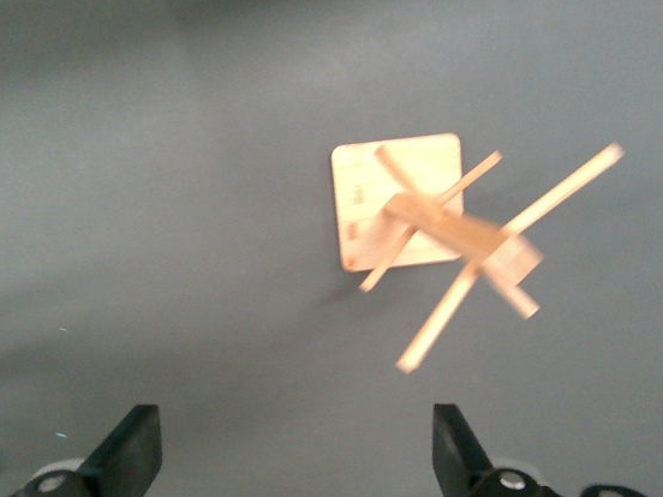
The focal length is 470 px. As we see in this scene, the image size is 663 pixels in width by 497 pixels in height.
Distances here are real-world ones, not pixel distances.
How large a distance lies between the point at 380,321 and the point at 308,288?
0.110 metres

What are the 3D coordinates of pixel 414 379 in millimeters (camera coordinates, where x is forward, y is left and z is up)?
(660, -118, -187)

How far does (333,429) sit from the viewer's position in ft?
2.173

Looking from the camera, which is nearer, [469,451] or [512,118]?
[469,451]

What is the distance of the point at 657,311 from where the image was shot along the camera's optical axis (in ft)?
2.212

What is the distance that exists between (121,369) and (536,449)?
0.613 metres

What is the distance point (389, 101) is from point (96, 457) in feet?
1.807

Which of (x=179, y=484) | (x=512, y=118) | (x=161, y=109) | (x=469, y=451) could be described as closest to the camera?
(x=469, y=451)

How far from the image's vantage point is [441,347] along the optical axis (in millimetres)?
655

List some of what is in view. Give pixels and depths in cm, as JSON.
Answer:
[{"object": "rack", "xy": [435, 232], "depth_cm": 38.4}]

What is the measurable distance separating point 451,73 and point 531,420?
505mm

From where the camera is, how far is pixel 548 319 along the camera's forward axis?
0.662 metres

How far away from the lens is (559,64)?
0.604 metres

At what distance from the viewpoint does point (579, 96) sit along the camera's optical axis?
2.012 ft

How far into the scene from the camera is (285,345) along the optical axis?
63.5 cm

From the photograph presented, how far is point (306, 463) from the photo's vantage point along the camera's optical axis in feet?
2.193

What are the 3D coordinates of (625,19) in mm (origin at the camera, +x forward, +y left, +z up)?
(601, -373, 291)

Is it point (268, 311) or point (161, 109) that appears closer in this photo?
point (161, 109)
